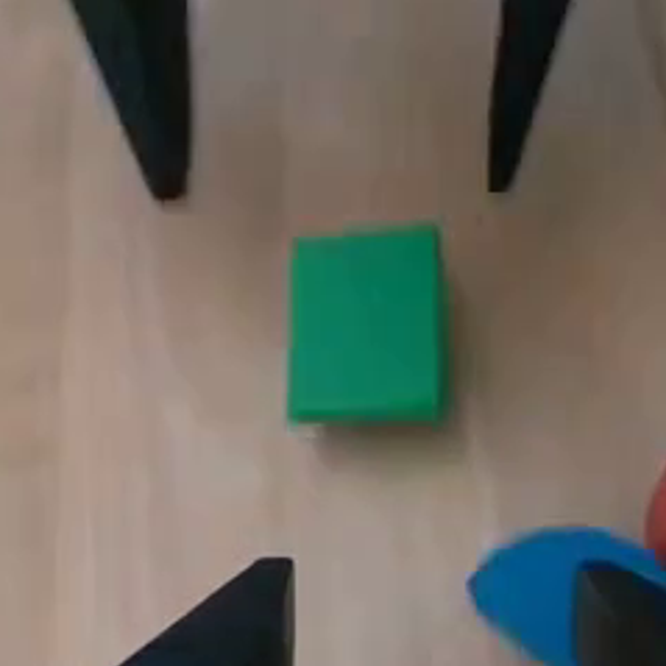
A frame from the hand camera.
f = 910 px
Query: is the green block near (x=363, y=299) too wide for a gripper opening of 6 cm? Yes or no?
Result: no
Query: For the green block near (x=363, y=299) to reach the location of the small blue wooden block near (x=519, y=586), what distances along the camera's left/right, up/down and forward/back are needed?
Result: 2.4 cm right, 5.0 cm down, 3.0 cm back
